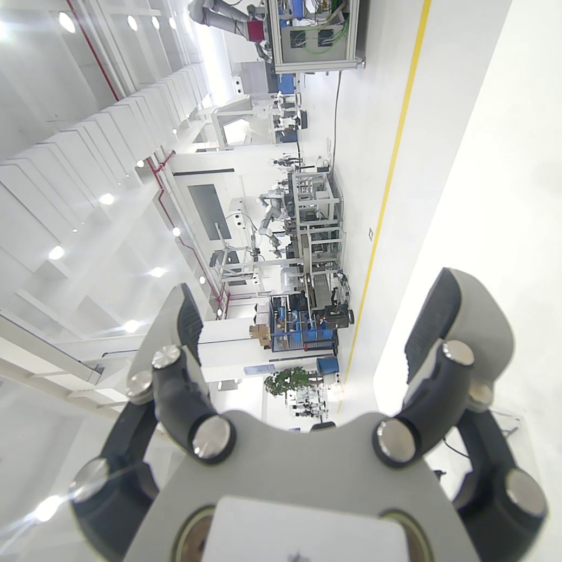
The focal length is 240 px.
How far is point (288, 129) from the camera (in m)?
6.055
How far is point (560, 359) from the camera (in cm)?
21.2
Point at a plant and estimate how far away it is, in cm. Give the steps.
Position in the image: (293, 378)
Opposite edges: (265, 387), (308, 373)
Size in pixels = √((308 - 265)² + (387 - 373)²) = 45 px
Actual size ≈ 115.2 cm
Depth = focal length · actual size / size in pixels = 240 · 115.2 / 45 = 614.4 cm
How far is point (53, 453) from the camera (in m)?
3.989
